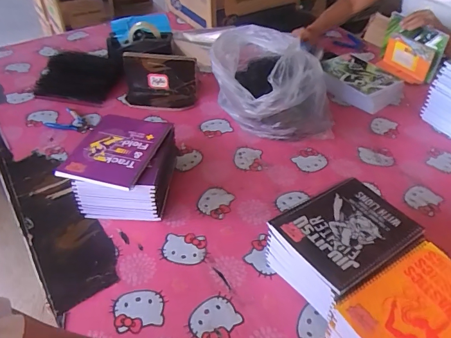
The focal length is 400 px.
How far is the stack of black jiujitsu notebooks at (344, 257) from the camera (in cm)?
66.3
